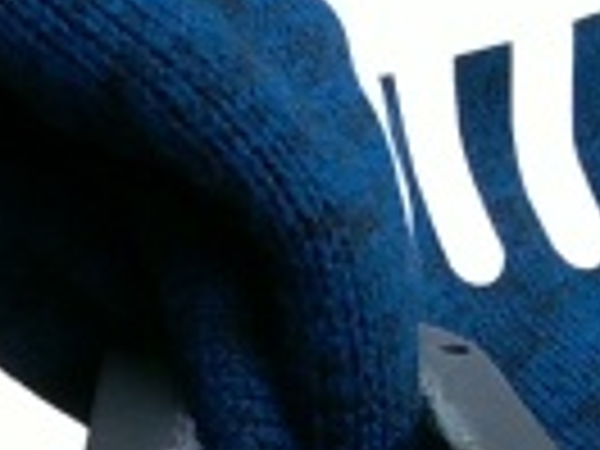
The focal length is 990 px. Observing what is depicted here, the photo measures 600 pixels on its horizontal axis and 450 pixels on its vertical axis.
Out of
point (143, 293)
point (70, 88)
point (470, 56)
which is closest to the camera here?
point (70, 88)

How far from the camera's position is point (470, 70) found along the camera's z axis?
14.4 centimetres

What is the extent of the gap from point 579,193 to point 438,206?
3.6 cm

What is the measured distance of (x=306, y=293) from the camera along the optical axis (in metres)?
0.083

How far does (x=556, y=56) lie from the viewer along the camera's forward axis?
0.528ft

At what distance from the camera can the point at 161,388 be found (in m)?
0.089

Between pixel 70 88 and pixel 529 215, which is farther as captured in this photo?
pixel 529 215

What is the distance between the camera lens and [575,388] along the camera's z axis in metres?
0.140

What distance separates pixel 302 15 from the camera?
0.092 m

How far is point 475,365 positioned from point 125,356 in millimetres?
34

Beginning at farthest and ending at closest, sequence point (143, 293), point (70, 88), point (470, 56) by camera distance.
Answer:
point (470, 56)
point (143, 293)
point (70, 88)

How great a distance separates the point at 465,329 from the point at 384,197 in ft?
0.162

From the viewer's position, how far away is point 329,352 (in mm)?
83

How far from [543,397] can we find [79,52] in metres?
0.085

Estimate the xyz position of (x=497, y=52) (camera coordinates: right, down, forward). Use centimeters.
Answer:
(2.8, -2.4, 14.9)

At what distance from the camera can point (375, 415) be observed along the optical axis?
8.4cm

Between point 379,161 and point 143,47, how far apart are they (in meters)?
0.024

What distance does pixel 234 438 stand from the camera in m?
0.084

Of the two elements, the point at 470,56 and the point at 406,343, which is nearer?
the point at 406,343

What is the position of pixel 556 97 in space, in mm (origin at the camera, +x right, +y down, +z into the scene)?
(39, -19, 161)

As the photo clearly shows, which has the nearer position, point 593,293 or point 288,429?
point 288,429

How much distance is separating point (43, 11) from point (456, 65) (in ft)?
0.249

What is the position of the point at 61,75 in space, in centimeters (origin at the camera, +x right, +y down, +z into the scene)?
(-1.9, -1.2, 7.8)
